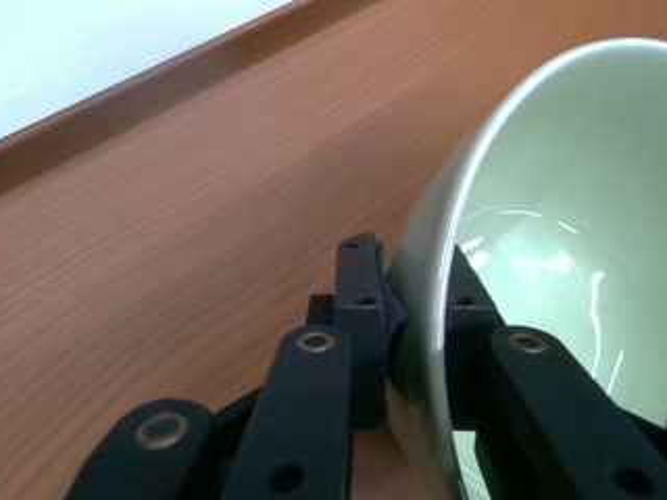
bowl in frame - yes
